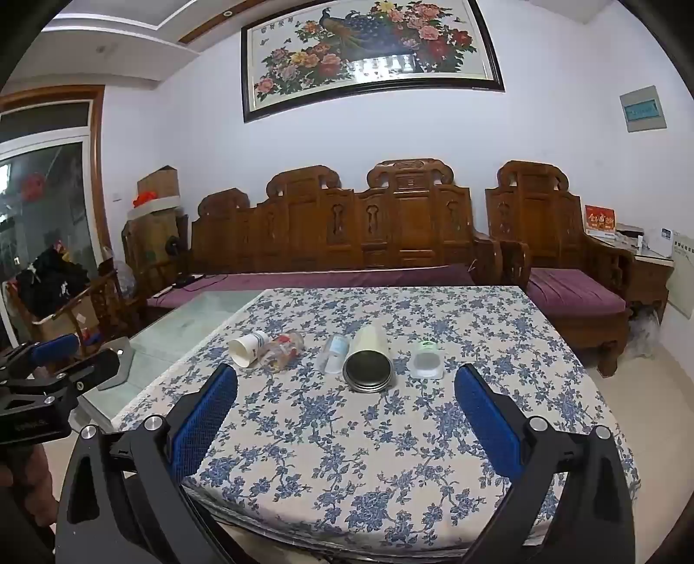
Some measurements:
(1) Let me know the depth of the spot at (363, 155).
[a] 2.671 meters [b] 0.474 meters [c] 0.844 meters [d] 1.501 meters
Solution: d
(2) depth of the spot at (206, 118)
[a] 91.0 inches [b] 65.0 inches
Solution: b
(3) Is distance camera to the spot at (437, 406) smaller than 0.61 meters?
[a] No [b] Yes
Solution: b
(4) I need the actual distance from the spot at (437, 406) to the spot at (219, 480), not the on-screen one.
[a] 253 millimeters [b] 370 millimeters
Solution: b
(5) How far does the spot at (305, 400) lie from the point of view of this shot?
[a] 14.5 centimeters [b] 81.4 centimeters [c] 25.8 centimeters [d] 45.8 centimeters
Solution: d
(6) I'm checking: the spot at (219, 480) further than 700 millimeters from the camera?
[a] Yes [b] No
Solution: b
